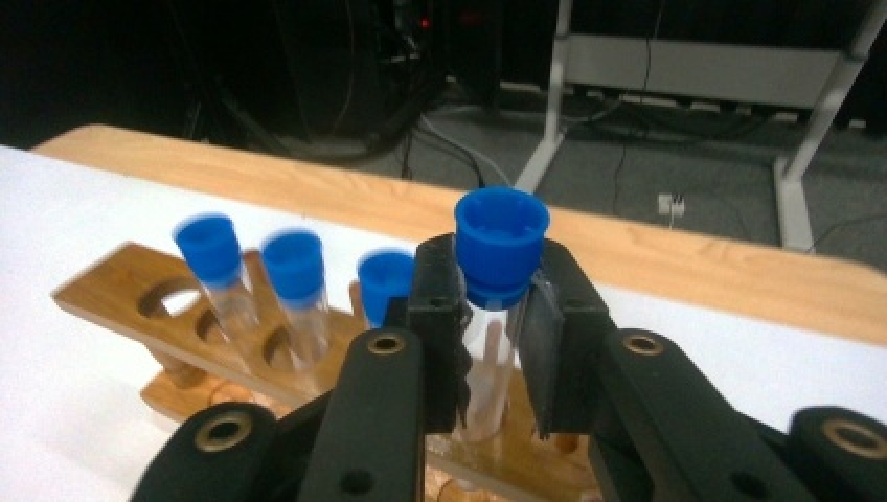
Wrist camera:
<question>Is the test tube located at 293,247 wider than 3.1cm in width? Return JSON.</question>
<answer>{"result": false}</answer>
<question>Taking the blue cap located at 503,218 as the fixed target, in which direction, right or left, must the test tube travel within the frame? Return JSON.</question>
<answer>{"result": "right"}</answer>
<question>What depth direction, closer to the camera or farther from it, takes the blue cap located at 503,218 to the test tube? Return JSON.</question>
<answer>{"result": "farther"}</answer>
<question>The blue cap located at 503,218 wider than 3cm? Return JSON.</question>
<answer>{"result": false}</answer>
